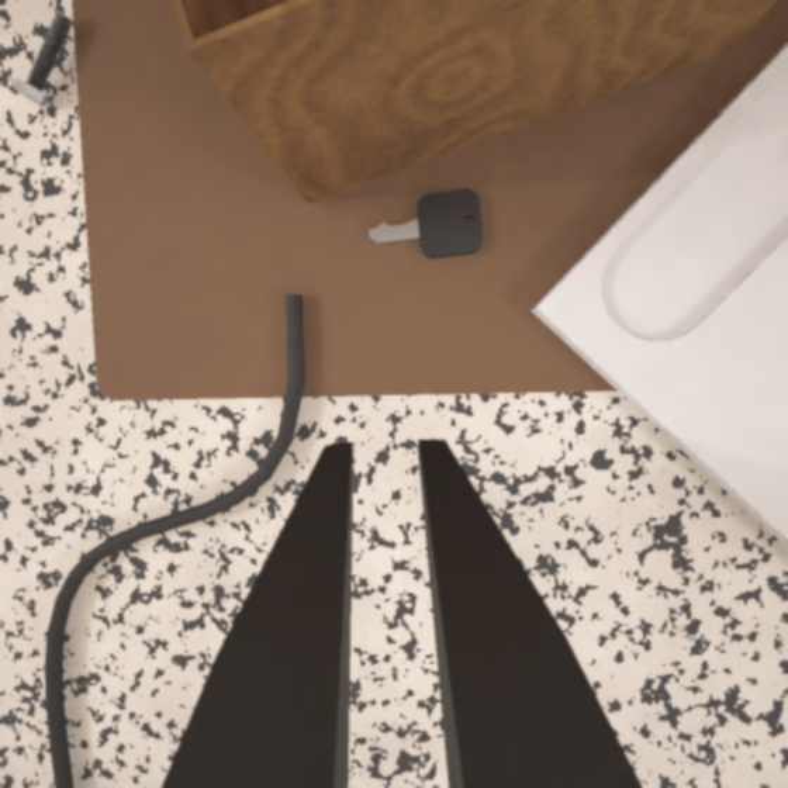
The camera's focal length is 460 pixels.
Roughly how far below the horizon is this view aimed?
84°
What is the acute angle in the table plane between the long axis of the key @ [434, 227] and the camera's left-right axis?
6°
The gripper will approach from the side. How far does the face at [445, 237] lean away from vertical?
90°
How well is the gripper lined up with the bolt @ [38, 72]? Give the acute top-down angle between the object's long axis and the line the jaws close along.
58°
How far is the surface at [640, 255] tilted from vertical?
90°
